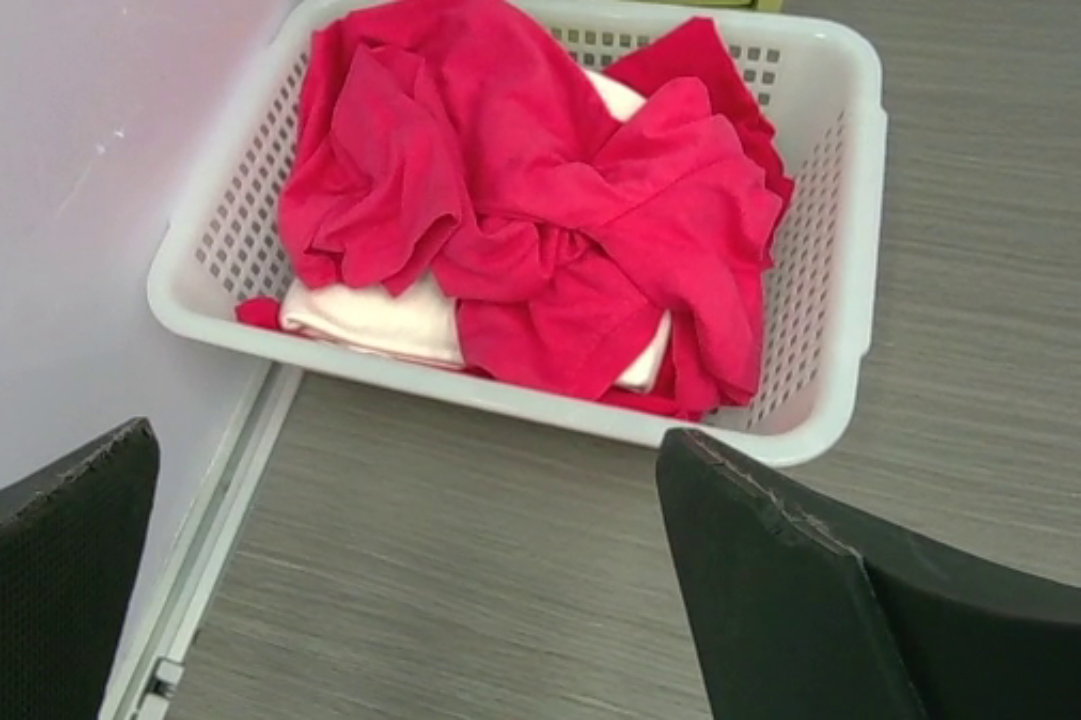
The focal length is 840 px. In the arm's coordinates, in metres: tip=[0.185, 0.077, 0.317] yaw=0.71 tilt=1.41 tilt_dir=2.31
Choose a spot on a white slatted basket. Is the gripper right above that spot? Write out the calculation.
White slatted basket: pixel (812, 73)
Spot straight below the gripper: (526, 681)
Gap right in the image ~ 0.181 m
Gap up in the image ~ 0.295 m
Image right, in the arm's axes = (cos(yaw), sin(yaw)) = (cos(0.71), sin(0.71)) = (0.758, 0.652)
Image up, in the arm's axes = (-sin(yaw), cos(yaw)) = (-0.652, 0.758)
Move = gap right * image right + gap up * image up = 0.181 * (0.758, 0.652) + 0.295 * (-0.652, 0.758) = (-0.055, 0.342) m
New position = tip + move = (0.185, 0.077) + (-0.055, 0.342) = (0.130, 0.419) m
Length of the move = sqrt((-0.055)**2 + 0.342**2) = 0.346 m
Lined up (within 0.02 m)? 0.346 >= 0.02, so no
